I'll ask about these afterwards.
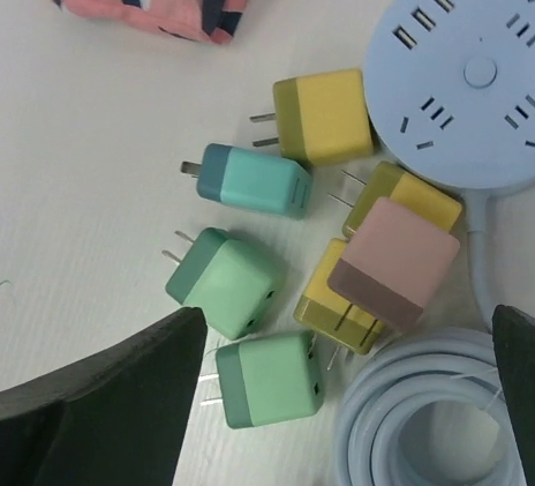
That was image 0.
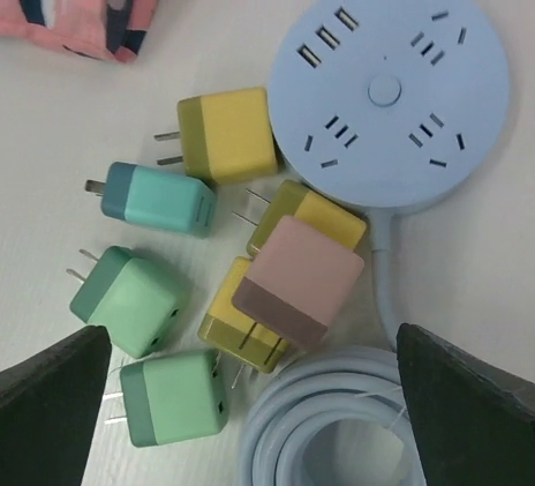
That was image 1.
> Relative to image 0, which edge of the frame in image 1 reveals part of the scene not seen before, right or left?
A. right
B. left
A
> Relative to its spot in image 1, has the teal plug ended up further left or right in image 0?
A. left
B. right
B
